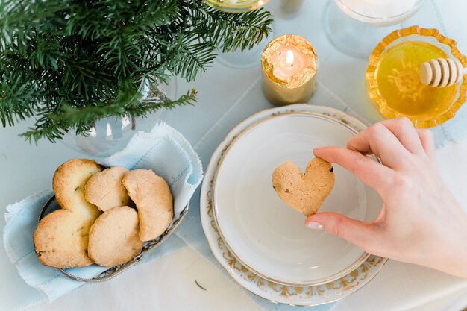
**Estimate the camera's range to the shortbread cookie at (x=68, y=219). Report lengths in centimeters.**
67.8

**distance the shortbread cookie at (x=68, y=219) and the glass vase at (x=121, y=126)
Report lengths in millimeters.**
109

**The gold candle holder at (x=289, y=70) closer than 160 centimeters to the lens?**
Yes

